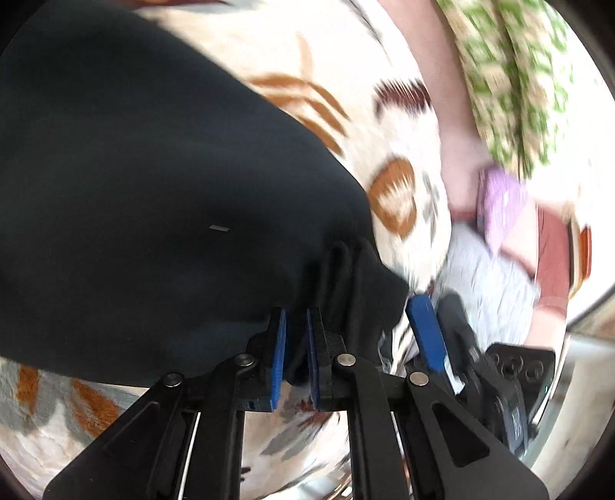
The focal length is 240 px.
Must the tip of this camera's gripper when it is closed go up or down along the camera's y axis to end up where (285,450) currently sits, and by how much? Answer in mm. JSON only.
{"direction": "down", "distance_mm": 182}

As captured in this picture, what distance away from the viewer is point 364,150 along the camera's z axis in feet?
0.591

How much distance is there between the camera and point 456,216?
0.519 meters

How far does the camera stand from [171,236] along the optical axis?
7.4cm

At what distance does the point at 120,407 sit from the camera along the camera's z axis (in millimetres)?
71

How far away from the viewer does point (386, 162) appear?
0.697 feet

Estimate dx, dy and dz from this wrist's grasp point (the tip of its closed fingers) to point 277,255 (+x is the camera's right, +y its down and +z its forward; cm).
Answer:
(-0.8, -3.3, -2.2)

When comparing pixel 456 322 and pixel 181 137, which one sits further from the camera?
pixel 456 322

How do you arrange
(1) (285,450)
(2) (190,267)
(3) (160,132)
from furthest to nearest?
(1) (285,450) → (2) (190,267) → (3) (160,132)

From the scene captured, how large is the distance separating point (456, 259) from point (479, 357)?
1.634 feet

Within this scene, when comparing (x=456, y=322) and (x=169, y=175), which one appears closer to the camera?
(x=169, y=175)

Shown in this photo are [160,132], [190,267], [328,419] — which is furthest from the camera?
[328,419]

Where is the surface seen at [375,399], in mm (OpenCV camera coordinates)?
(21, 40, 52)

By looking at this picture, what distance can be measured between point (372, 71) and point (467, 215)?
498 millimetres

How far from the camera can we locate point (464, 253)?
0.477m

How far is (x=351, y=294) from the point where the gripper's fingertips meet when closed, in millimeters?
35

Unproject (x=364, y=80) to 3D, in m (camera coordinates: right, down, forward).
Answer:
(0.060, -0.151, 0.162)

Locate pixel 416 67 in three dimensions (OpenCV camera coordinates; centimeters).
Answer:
(18.8, -28.7, 24.8)

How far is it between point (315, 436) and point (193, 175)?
311 millimetres

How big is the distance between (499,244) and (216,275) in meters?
0.663

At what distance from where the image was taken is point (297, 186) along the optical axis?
0.333 feet

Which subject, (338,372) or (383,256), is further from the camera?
(383,256)

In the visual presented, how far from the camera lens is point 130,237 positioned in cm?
6.3

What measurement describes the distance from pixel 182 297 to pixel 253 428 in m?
0.144

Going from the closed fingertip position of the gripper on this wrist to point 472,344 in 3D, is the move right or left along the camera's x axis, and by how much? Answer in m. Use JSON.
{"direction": "right", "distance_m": 0.092}

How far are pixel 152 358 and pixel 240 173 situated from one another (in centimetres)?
8.1

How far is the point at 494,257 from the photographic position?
0.459 m
